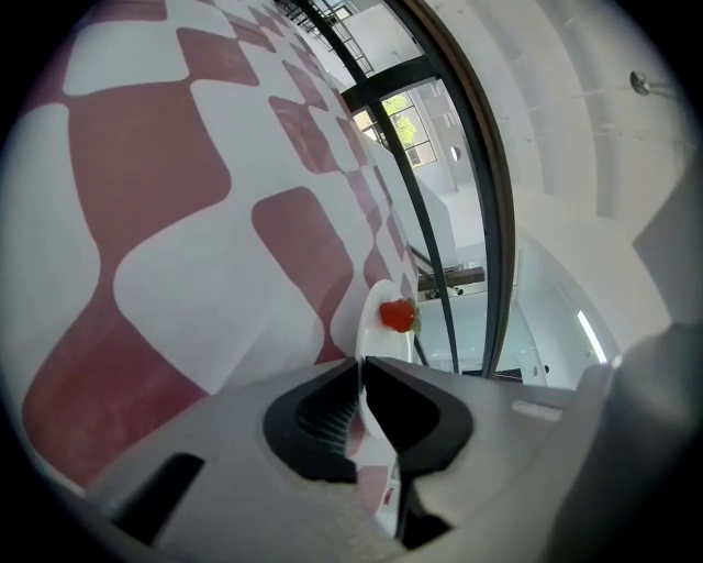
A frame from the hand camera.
pixel column 330, row 293 distance to camera (inches): 5
pixel column 506, row 232 vs pixel column 484, row 150 nearer: pixel column 484, row 150
pixel column 299, row 365 camera distance (inches): 3
pixel column 481, row 194 distance to camera (inches): 14
